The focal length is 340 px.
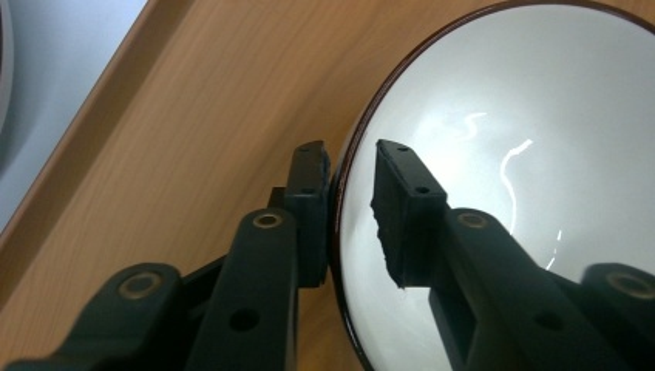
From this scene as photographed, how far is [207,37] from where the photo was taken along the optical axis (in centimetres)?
13.5

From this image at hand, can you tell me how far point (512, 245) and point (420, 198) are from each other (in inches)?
0.81

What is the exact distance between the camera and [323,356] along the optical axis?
141mm

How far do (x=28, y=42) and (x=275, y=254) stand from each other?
141 mm

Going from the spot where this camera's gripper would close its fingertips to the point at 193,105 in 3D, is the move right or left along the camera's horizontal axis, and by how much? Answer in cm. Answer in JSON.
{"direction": "left", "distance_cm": 5.8}

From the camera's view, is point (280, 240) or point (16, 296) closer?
point (280, 240)

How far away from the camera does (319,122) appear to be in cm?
14.1

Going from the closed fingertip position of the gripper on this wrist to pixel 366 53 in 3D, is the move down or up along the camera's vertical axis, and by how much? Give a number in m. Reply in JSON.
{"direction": "up", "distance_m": 0.052}

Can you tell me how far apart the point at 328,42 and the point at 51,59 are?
108 millimetres

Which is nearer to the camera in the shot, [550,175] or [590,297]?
[590,297]

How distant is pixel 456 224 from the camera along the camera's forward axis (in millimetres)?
70

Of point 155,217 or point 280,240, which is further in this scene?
point 155,217

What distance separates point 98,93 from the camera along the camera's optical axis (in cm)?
11.9

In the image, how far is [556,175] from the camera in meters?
0.132

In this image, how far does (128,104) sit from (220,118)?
35mm

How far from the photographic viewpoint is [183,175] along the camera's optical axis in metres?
0.134

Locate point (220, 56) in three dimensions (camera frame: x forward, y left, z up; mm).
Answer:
(136, 44, 52)

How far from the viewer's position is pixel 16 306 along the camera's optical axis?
12.7cm

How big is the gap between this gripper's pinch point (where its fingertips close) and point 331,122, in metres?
0.040

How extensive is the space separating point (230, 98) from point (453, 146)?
0.297 feet

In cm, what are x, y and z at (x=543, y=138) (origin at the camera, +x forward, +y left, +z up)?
(12.5, -8.1, 1.8)

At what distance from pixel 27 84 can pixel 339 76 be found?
0.397 ft

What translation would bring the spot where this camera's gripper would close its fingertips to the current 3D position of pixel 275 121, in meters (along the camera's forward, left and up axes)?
(0.031, 0.026, 0.022)

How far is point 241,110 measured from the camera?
0.137 m

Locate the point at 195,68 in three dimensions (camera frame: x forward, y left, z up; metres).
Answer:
(0.134, 0.053, 0.047)
